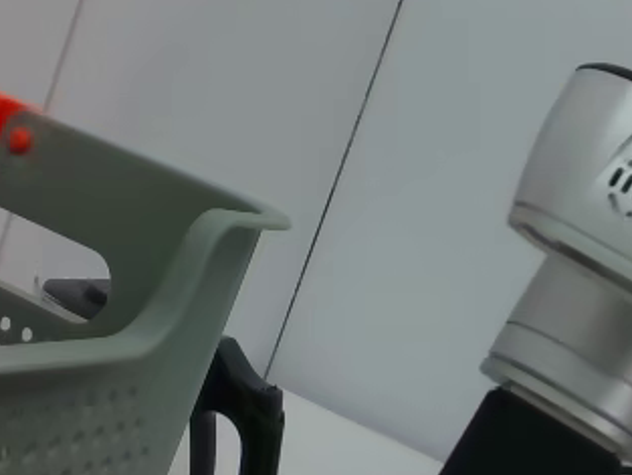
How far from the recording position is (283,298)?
40.23 inches

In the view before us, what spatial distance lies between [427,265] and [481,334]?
72mm

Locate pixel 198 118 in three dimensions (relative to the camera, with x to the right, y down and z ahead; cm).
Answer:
(-7.6, -7.7, 80.0)

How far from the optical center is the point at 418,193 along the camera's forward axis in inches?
39.14

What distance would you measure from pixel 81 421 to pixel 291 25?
1.932 ft

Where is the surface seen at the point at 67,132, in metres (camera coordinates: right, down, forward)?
(-0.087, -0.037, 0.438)

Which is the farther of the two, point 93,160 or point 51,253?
point 51,253

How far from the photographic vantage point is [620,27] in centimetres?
93.5

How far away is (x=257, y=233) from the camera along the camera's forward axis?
1.160 feet

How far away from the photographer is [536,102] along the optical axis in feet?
3.15

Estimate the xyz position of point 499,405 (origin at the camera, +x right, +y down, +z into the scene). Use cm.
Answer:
(5.6, 5.1, 37.5)

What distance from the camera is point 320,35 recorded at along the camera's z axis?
90.8 centimetres

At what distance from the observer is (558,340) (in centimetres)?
36.7

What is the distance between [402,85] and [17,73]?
0.43 m

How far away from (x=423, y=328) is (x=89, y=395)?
27.16 inches

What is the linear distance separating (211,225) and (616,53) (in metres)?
0.67

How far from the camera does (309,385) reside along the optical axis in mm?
1023

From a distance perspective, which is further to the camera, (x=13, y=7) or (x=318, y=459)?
(x=318, y=459)

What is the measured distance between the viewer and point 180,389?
14.22 inches

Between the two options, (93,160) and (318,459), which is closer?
(93,160)

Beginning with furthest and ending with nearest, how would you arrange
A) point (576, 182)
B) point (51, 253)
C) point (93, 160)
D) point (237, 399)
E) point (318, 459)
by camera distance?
point (318, 459) > point (51, 253) > point (237, 399) > point (93, 160) > point (576, 182)

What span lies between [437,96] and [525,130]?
0.08 m

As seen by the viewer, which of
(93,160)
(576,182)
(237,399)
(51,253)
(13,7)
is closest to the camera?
(576,182)
